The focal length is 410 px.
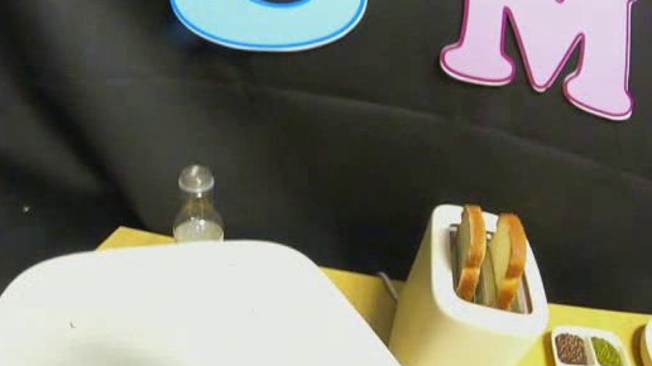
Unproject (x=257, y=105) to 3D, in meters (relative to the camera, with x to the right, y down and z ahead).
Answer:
(-0.090, -0.123, 0.546)

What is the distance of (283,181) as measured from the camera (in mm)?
588

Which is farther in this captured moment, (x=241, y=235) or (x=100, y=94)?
(x=241, y=235)

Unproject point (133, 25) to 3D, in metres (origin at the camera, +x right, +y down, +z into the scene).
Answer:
(-0.253, -0.267, 0.494)

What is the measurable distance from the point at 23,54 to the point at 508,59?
735 mm

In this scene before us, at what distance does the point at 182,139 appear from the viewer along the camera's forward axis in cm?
55.9

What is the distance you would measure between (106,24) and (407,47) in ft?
1.387

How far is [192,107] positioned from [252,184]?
0.154 metres

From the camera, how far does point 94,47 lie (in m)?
0.497

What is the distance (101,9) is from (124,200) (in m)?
0.352

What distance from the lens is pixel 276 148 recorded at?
571mm

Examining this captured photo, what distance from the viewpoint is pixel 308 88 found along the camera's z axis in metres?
0.539

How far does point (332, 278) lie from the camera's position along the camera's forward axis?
1.972 feet

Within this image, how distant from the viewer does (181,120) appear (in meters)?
0.550

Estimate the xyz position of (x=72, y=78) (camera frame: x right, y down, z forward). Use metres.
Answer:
(-0.368, -0.196, 0.511)

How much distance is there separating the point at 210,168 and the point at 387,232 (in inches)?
11.42

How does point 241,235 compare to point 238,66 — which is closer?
point 238,66

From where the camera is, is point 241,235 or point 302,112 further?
point 241,235

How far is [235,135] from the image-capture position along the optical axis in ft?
1.840

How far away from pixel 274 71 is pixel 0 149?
504 millimetres

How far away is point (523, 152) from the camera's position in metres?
0.558
